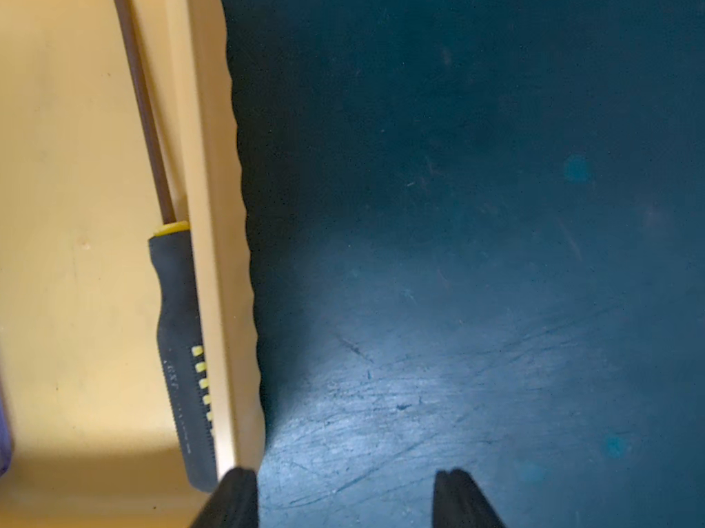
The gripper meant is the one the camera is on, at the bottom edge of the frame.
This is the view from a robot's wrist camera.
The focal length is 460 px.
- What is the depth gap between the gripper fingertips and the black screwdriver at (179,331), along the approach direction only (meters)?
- ~0.080 m
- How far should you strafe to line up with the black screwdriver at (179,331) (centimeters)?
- left: 6.0 cm
